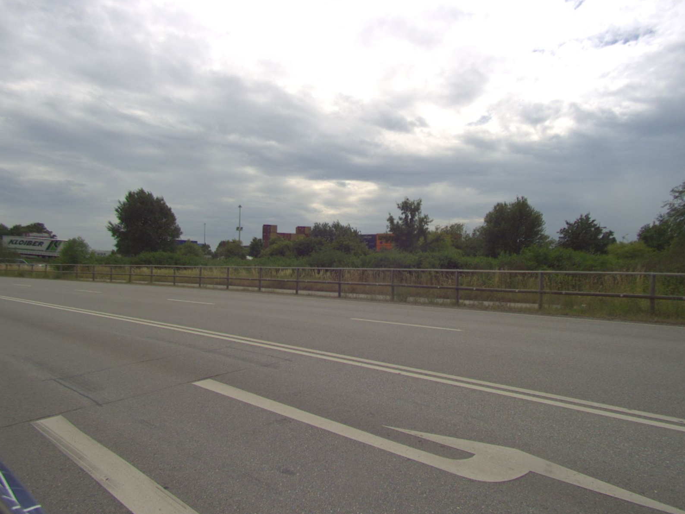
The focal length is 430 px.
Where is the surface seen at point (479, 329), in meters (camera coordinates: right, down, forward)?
(2.86, 1.47, 9.01)

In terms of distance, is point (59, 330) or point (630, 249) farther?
point (630, 249)

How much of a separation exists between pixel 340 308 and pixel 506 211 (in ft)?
159

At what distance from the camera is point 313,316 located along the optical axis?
1107cm

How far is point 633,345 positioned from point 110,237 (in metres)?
73.4

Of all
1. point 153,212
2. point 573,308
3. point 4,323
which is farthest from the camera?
point 153,212

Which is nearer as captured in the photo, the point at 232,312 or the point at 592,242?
the point at 232,312

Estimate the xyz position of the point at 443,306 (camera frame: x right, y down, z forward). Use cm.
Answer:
(313, 149, 1332)

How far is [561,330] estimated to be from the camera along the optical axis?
8821mm

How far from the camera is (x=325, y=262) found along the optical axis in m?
29.6

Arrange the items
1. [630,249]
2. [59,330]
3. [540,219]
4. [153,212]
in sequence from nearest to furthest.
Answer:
[59,330] → [630,249] → [540,219] → [153,212]

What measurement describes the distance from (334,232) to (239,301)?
51.1 metres

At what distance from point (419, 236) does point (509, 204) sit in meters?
18.8

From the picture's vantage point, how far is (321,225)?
6718cm

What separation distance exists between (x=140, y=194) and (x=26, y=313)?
62.3 m

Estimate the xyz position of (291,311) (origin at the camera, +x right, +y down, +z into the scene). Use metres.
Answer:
(-1.49, 1.54, 12.60)

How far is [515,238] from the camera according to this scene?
56106 millimetres

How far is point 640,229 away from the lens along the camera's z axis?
5079 centimetres

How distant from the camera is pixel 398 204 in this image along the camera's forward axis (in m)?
44.3

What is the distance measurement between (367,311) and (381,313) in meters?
0.46

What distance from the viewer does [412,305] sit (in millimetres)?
13752

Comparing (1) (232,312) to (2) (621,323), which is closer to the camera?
(2) (621,323)

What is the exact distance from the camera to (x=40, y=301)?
1610 cm
